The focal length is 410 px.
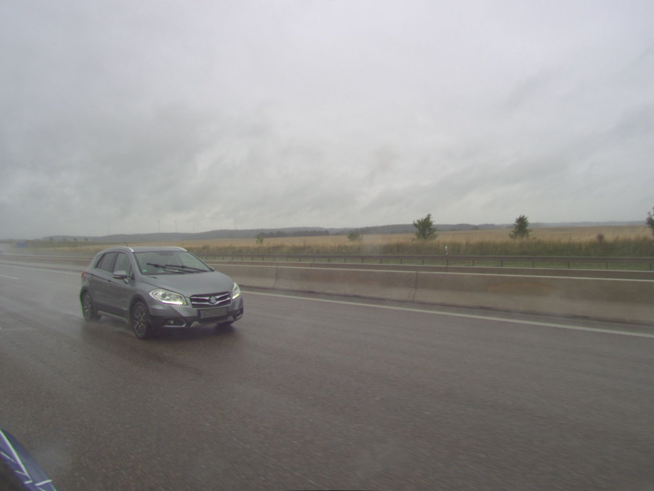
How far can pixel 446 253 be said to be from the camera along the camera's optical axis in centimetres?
3307

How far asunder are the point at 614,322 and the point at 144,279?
9.69 metres

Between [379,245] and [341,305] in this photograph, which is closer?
[341,305]

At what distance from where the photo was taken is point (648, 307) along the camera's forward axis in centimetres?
771

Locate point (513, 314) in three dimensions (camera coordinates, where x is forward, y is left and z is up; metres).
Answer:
(9.18, -4.23, -1.53)

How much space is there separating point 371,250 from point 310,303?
27.9m

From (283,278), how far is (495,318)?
7.85m

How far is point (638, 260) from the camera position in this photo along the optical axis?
22093mm

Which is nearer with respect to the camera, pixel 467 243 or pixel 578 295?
pixel 578 295

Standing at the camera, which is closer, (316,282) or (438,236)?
(316,282)

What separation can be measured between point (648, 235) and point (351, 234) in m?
29.7

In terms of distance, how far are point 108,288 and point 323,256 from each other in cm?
3334

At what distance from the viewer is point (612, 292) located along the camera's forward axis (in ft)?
26.9

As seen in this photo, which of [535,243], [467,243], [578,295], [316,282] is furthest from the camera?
[467,243]

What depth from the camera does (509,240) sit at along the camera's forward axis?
30.7 metres

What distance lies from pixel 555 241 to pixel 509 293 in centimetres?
2295

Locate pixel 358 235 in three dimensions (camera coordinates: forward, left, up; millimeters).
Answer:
(49592, -3902, 1119)

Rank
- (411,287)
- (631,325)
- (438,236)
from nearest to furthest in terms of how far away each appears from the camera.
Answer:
(631,325)
(411,287)
(438,236)

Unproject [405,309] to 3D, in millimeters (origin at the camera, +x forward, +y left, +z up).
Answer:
(10128, -1957, -1539)

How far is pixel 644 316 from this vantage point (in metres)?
7.58

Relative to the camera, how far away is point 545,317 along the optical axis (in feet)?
28.9

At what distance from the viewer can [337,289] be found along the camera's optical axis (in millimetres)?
13042

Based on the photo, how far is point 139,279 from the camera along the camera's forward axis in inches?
358
